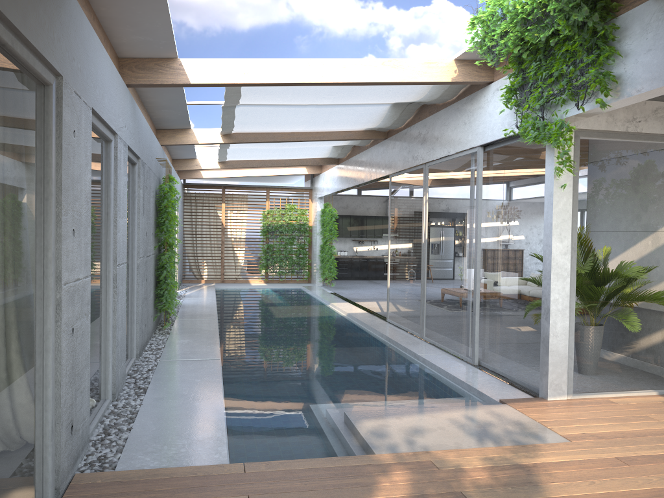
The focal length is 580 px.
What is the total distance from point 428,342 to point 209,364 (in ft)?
11.2

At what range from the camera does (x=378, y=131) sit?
35.6ft

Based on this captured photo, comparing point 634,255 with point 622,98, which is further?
point 634,255

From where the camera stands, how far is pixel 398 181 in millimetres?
10199

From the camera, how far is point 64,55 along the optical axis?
11.1ft

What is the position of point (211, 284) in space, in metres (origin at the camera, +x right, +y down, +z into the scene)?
(-3.74, 1.10, 17.89)

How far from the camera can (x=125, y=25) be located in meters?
5.03

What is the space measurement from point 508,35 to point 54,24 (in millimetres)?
4001

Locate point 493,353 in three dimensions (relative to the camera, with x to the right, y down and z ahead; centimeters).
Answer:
(194, 125, 688)

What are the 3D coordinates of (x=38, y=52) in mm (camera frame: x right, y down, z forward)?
(-1482, -991, 2905)

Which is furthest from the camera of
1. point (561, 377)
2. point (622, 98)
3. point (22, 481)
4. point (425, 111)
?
point (425, 111)

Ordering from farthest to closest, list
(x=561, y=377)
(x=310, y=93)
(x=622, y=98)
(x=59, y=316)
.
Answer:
(x=310, y=93) > (x=561, y=377) > (x=622, y=98) > (x=59, y=316)

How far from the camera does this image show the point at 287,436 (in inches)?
187

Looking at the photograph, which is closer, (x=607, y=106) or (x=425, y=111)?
(x=607, y=106)

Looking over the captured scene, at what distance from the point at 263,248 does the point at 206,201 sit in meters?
2.41

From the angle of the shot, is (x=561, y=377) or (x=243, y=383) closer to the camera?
(x=561, y=377)

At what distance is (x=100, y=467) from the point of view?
3.89 meters

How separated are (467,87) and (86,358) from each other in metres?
5.69

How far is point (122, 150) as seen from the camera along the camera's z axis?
5.62 metres

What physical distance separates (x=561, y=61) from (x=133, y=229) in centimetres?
503

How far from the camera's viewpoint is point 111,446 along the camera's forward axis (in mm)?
4255

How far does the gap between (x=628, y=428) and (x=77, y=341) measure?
14.4ft

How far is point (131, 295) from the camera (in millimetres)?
6903
